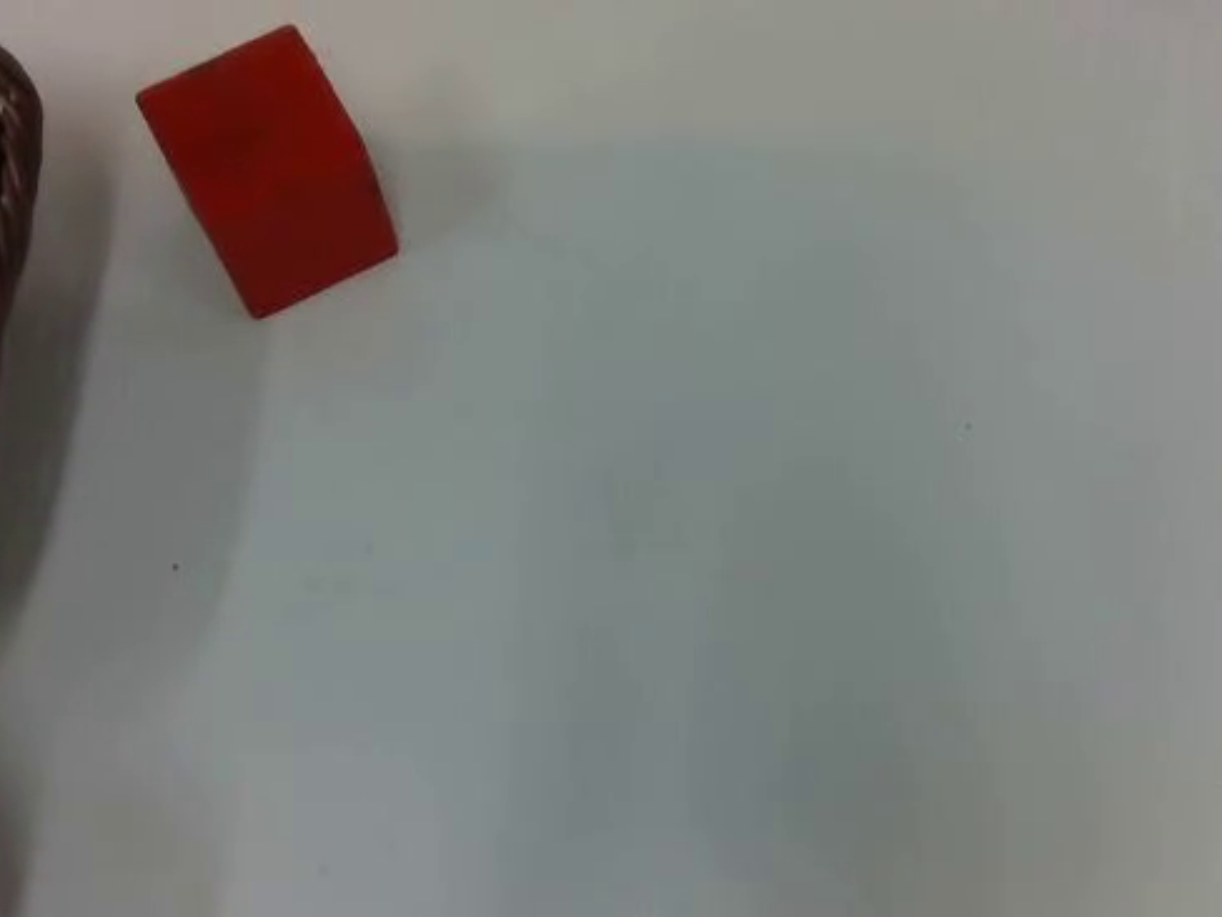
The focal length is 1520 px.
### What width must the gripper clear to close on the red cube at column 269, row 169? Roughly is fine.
5 centimeters

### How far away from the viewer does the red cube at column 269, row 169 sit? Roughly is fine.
41 centimeters

